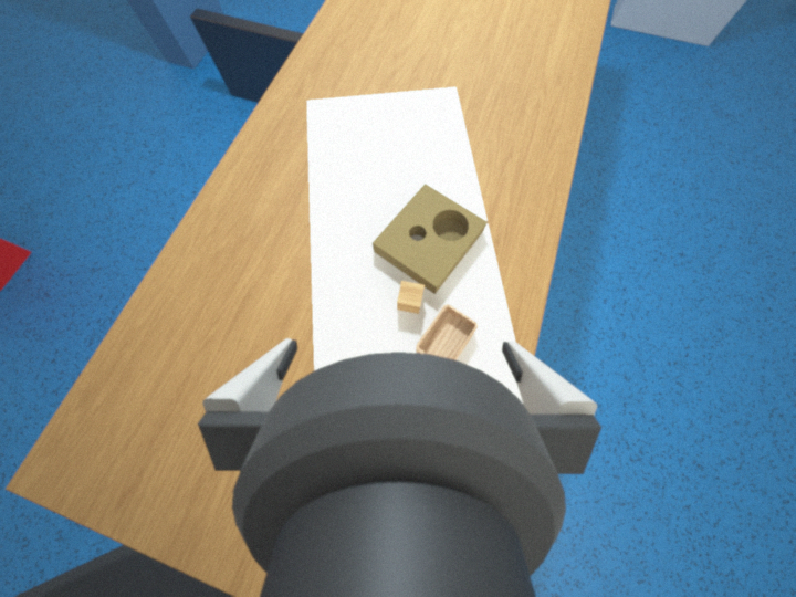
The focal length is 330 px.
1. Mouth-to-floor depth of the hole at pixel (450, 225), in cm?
2.4 cm.
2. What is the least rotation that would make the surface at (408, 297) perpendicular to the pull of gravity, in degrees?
1°.
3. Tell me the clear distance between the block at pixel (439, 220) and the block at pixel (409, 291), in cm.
0.8 cm.
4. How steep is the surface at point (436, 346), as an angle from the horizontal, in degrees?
0°.
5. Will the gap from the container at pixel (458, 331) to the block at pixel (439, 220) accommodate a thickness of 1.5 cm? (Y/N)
Y.
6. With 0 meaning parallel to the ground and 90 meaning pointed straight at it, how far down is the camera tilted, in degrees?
71°.
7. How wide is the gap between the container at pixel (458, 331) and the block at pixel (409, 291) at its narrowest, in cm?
2.1 cm.
